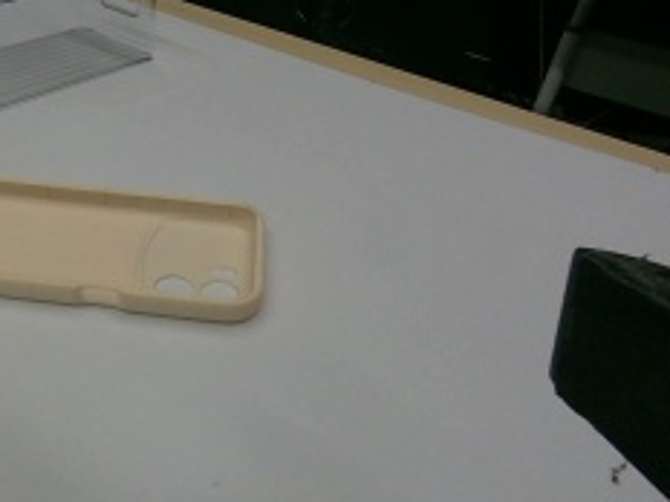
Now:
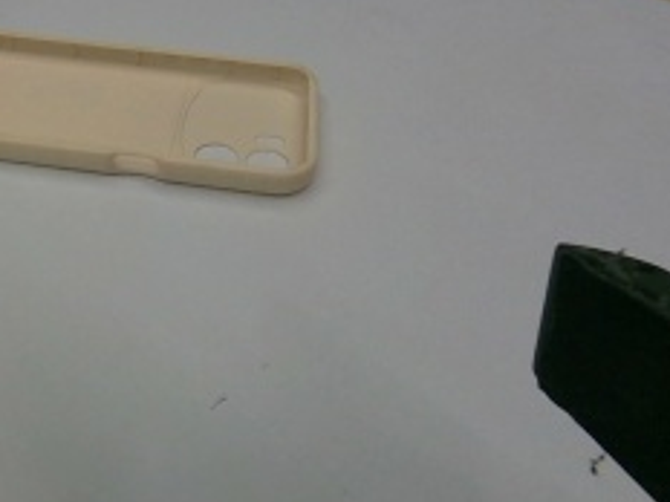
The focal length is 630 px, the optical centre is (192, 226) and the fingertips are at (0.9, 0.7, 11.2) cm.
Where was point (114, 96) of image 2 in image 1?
[81, 233]
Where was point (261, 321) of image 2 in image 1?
[213, 441]
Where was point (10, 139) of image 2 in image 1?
out of view
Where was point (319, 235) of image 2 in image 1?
[266, 359]
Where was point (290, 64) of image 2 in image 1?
[239, 203]
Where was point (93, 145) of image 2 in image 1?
[61, 279]
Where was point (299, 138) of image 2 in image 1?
[248, 269]
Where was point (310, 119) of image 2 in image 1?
[258, 253]
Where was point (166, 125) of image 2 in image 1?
[127, 259]
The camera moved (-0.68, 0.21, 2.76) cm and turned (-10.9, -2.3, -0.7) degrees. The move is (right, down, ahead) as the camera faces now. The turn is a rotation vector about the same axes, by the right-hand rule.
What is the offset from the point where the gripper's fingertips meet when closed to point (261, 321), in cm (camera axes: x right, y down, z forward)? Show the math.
Same point in image 1: (213, 441)
Lens distortion: small
With the camera's turn undone = (213, 441) rotated by (10.9, 2.3, 0.7) degrees = (235, 315)
Parallax in x = 235 − 261 = -26 px
Pixels from centre = 235 − 192 = 43 px
Depth = (focal length × move right − pixels from centre × move ahead) ÷ parallax = (630 × (-0.68) − 43 × 2.76) ÷ (-26) = (-428.4 − 118.68) ÷ (-26) = -547.08 ÷ (-26) = 21.0 cm
Right of the camera = (x − centre x) × depth ÷ focal length = (261 − 192) × 21.0 ÷ 630 = 2.3 cm
Down from the camera = (y − centre y) × depth ÷ focal length = (321 − 226) × 21.0 ÷ 630 = 3.2 cm
Offset = (right, down, depth) − fingertips = (2.3, 3.2, 21.0) − (0.9, 0.7, 11.2) = (1.4, 2.5, 9.8) cm
Between the fingers? no
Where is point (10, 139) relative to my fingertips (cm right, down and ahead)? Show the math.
Same point in image 1: out of view, so can't triangulate
Depth ≈ 25.0 cm
Right of the camera = (x − centre x) × depth ÷ focal length = (10 − 192) × 25.0 ÷ 630 = -7.2 cm
Down from the camera = (y − centre y) × depth ÷ focal length = (139 − 226) × 25.0 ÷ 630 = -3.5 cm
Offset = (right, down, depth) − fingertips = (-7.2, -3.5, 25.0) − (0.9, 0.7, 11.2) = (-8.1, -4.2, 13.8) cm
Between the fingers? no
